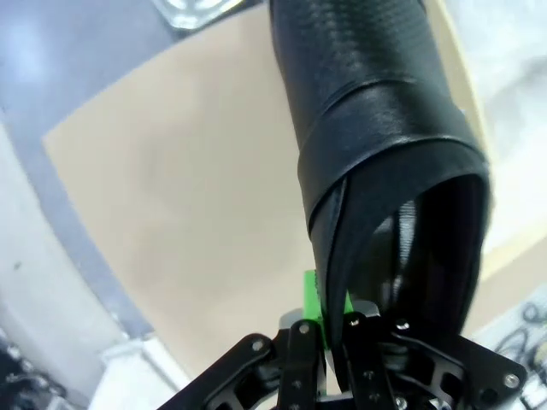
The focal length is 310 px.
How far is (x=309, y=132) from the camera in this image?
0.103 metres

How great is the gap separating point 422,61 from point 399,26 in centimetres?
1.7

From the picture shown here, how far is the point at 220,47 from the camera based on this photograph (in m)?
0.294

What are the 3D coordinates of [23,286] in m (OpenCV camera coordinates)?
(-1.490, 0.455, 1.368)

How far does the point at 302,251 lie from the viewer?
381mm

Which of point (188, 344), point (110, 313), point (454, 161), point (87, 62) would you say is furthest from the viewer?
point (110, 313)

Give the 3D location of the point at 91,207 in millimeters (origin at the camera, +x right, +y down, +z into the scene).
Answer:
(-229, -2, 341)

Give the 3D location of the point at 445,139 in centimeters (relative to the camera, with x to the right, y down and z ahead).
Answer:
(5.1, -2.1, 8.1)

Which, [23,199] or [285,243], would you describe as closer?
[285,243]

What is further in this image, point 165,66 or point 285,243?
point 285,243

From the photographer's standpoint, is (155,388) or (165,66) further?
(155,388)

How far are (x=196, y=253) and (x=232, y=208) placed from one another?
0.074 meters

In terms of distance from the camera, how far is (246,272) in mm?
387

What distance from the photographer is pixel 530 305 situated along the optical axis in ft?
2.046

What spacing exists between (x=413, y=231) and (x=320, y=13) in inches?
4.05

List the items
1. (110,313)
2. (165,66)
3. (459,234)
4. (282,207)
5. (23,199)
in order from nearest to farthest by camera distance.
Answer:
(459,234) < (165,66) < (282,207) < (23,199) < (110,313)

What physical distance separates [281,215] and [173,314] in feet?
0.683

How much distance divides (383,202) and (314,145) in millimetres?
31

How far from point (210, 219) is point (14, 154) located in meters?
1.460

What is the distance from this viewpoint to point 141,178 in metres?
0.335

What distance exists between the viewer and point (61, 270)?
1346 millimetres

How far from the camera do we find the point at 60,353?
1.534m

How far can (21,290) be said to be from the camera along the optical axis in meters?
1.377
